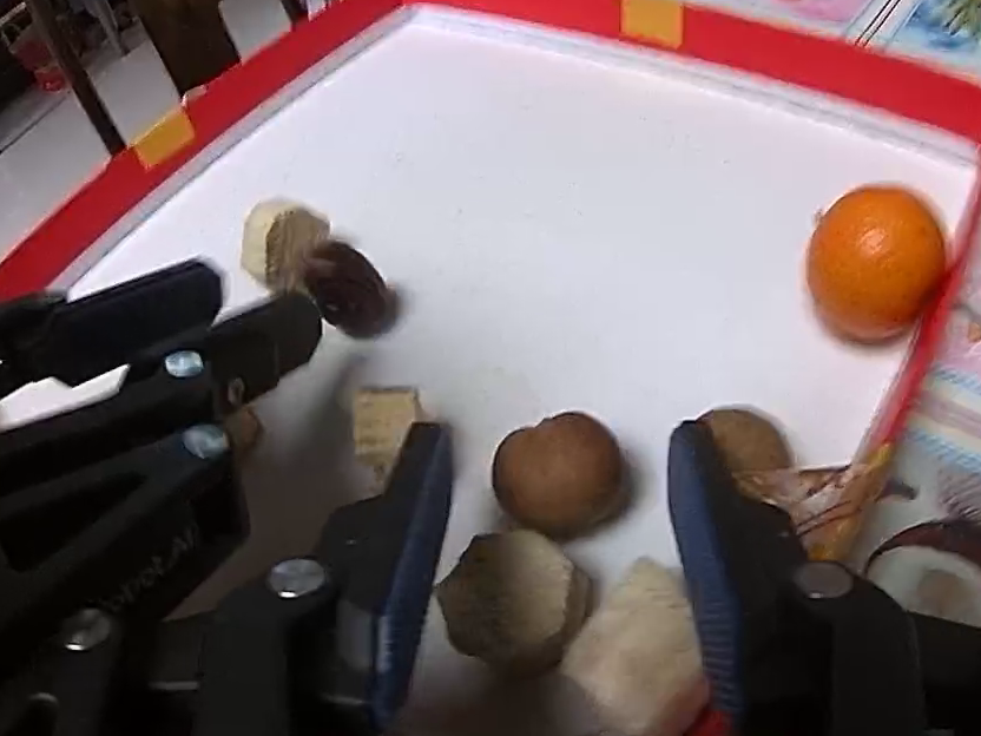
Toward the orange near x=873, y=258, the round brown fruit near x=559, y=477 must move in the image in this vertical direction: up.
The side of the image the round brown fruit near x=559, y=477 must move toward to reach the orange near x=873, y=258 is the right.
